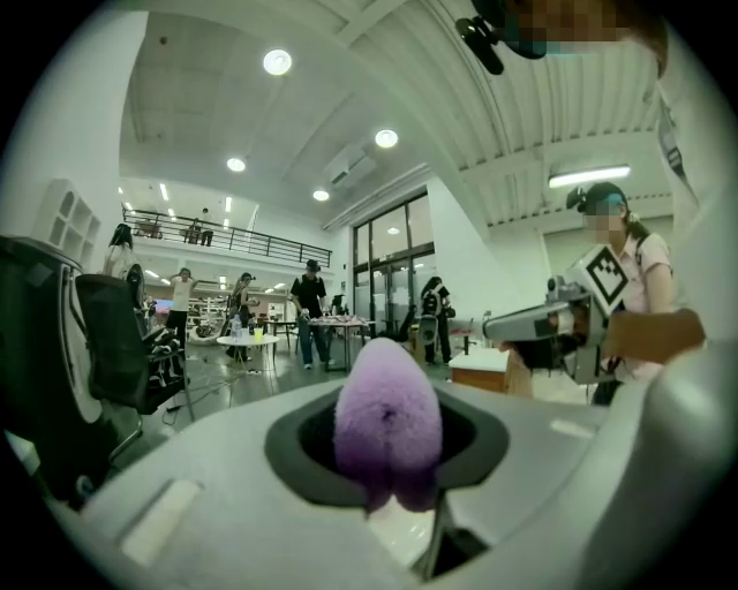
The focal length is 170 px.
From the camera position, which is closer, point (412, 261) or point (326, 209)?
point (412, 261)

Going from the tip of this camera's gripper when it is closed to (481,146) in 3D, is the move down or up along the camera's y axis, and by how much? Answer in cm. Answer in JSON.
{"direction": "up", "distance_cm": 165.7}

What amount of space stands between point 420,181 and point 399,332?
4.091m

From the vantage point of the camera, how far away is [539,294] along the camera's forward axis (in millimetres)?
2571

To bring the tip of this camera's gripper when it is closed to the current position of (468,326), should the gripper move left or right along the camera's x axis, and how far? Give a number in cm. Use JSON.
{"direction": "right", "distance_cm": 177.4}

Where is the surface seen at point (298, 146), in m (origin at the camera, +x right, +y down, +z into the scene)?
(-2.252, -4.058, 3.780)

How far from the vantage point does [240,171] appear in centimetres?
390.6

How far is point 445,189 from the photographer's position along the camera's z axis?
3.859 metres

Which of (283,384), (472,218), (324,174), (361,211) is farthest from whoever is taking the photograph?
(361,211)

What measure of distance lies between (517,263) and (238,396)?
15.438 feet

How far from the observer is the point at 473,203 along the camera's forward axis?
217.2 cm

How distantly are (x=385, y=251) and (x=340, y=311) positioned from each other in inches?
96.88

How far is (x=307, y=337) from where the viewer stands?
253.8 cm

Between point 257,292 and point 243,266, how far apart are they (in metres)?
1.510

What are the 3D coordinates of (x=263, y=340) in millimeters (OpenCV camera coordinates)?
(-898, 387, 1188)

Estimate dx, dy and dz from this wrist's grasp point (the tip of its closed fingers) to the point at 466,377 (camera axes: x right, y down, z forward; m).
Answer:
(0.656, 0.599, 1.043)

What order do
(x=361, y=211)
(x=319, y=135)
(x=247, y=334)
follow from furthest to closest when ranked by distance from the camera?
(x=361, y=211) > (x=319, y=135) > (x=247, y=334)

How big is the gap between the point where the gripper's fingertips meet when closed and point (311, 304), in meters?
2.687

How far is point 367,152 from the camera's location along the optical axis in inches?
163.38

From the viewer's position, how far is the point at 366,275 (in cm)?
586.4

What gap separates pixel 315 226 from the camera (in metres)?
6.392

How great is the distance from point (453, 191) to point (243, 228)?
662.2cm

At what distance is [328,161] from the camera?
4.465m

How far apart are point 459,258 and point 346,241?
4044 mm

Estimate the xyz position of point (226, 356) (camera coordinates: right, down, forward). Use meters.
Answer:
(-2.871, 1.242, 2.556)

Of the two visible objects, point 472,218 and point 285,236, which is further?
point 285,236

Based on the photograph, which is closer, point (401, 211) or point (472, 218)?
point (472, 218)
